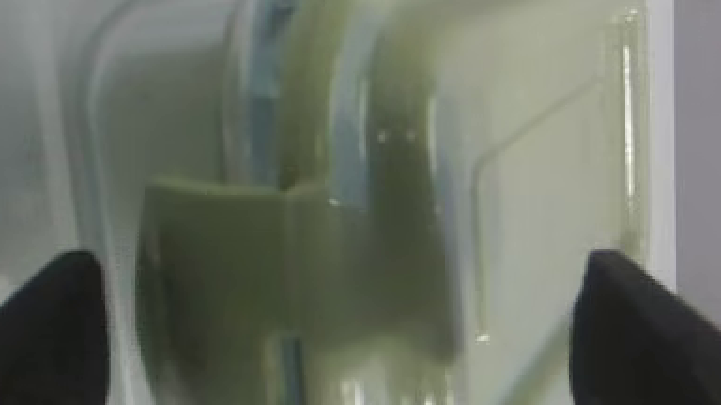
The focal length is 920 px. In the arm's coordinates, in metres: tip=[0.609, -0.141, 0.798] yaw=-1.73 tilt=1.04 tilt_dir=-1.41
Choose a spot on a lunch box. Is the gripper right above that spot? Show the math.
Lunch box: pixel (438, 199)
Going straight down, the gripper lands at: (345, 346)
Gap right in the image: about 0.005 m
Gap up in the image: about 0.020 m
Image right, in the arm's axes = (cos(yaw), sin(yaw)) = (cos(-1.73), sin(-1.73)) = (-0.159, -0.987)
Image up, in the arm's axes = (-sin(yaw), cos(yaw)) = (0.987, -0.159)
Move = gap right * image right + gap up * image up = 0.005 * (-0.159, -0.987) + 0.020 * (0.987, -0.159) = (0.019, -0.008) m
Goal = tip + move = (0.609, -0.141) + (0.019, -0.008) = (0.628, -0.149) m
Distance to move = sqrt(0.019^2 + (-0.008)^2) = 0.021 m
Lined up (within 0.02 m)? 0.021 >= 0.02, so no
